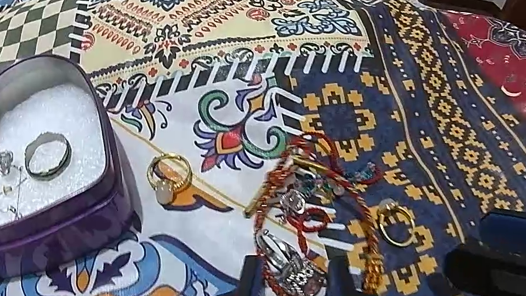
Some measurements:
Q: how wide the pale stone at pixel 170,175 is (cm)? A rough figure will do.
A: 2 centimetres.
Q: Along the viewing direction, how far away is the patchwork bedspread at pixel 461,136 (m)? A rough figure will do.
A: 0.19 metres.
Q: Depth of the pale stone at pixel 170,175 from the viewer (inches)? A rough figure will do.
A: 6 inches.
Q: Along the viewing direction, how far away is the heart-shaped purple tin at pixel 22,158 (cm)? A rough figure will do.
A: 10 centimetres.
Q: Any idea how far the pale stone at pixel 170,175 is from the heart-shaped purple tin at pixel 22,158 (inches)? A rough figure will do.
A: 3 inches.
